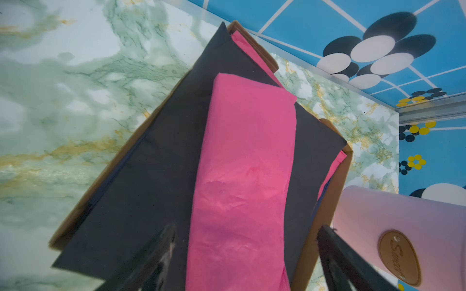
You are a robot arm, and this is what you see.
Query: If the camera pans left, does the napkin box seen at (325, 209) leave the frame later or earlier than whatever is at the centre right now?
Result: earlier
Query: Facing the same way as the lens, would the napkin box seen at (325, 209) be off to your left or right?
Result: right
